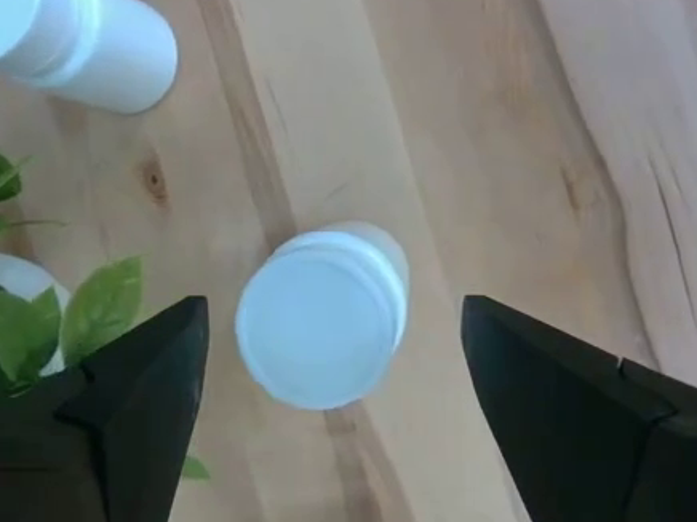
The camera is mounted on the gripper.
Were the white cap at (0, 8) dragged directly away from the gripper, would it drift left or right in this view? left
From the camera's view, which side of the white cap at (0, 8), left or right, is farther from the gripper? left
Does moving the white pot at (7, 270) to the image centre require increasing its x-coordinate? yes
